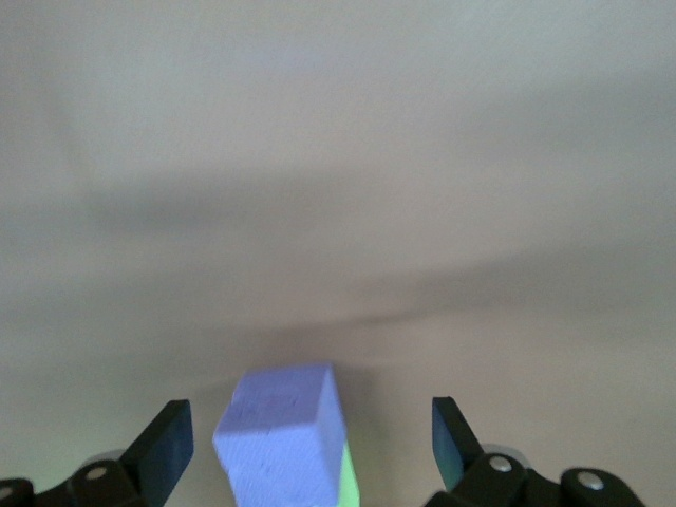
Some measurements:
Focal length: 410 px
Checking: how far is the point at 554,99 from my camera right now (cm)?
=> I'd estimate 19.8 cm.
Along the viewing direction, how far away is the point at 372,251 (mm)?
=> 234 mm, roughly.
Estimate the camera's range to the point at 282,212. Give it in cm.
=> Its depth is about 22.8 cm.
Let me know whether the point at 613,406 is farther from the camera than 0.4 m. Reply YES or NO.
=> NO
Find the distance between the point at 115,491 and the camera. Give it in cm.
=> It's 9.5 cm away.
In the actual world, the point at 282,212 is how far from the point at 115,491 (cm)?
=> ~15.6 cm
